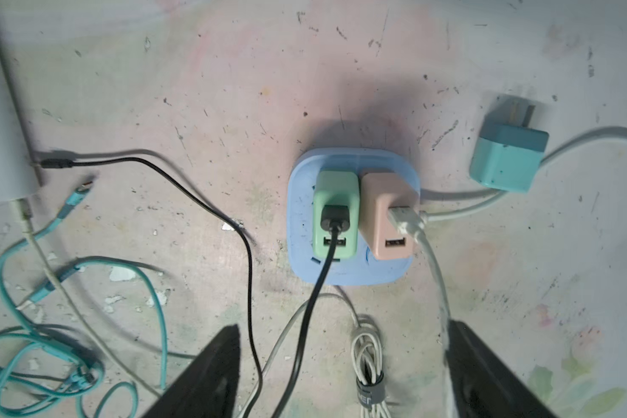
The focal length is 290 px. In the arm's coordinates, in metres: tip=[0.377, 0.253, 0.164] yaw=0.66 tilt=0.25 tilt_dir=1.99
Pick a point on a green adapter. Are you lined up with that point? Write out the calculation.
Green adapter: at (337, 183)
Where the gripper would land: (331, 249)
Offset right in the picture: about 0.004 m
Offset up in the picture: about 0.027 m
Picture right, in the arm's axes = (cos(yaw), sin(yaw)) = (cos(0.66), sin(0.66)) = (0.790, 0.613)
Picture up, in the arm's axes = (-sin(yaw), cos(yaw)) = (-0.613, 0.790)
Move = offset right * picture right + offset up * picture up = 0.004 * (0.790, 0.613) + 0.027 * (-0.613, 0.790) = (-0.013, 0.024) m
New position = tip + move = (0.377, 0.253) + (-0.013, 0.024) = (0.364, 0.277) m
Distance to move = sqrt((-0.013)^2 + 0.024^2) = 0.027 m
Lined up (within 0.02 m)? 0.027 >= 0.02, so no
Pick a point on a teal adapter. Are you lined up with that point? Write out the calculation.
Teal adapter: at (509, 150)
Where the gripper would land: (331, 249)
Offset right in the picture: about 0.133 m
Offset up in the picture: about 0.040 m
Picture right, in the arm's axes = (cos(yaw), sin(yaw)) = (cos(0.66), sin(0.66)) = (0.790, 0.613)
Picture up, in the arm's axes = (-sin(yaw), cos(yaw)) = (-0.613, 0.790)
Move = offset right * picture right + offset up * picture up = 0.133 * (0.790, 0.613) + 0.040 * (-0.613, 0.790) = (0.081, 0.113) m
New position = tip + move = (0.377, 0.253) + (0.081, 0.113) = (0.458, 0.366) m
Distance to move = sqrt(0.081^2 + 0.113^2) = 0.139 m
Lined up (within 0.02 m)? 0.139 >= 0.02, so no
